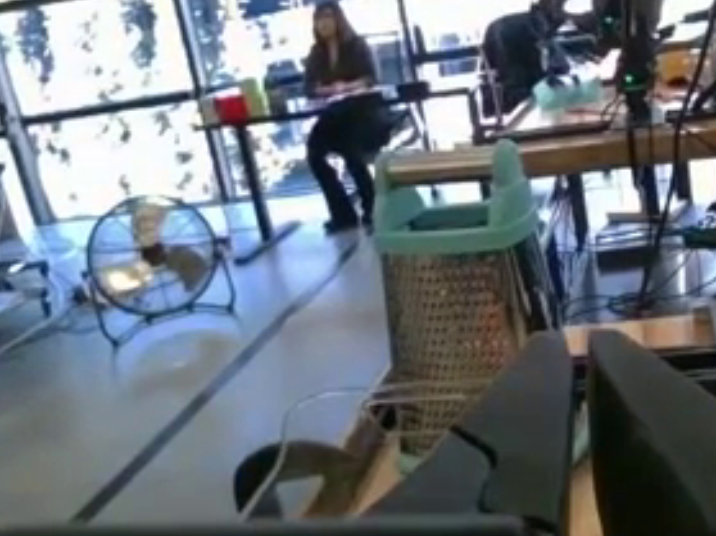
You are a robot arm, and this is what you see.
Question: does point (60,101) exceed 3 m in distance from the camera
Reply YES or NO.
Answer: YES.

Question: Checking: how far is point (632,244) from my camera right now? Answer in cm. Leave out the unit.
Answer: 292.5

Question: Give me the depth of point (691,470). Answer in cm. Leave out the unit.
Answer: 6.4

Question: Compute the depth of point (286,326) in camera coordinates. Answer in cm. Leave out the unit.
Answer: 360.9

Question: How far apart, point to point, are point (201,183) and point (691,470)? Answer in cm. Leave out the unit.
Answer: 491.7

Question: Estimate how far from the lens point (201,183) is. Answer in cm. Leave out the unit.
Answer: 487.7

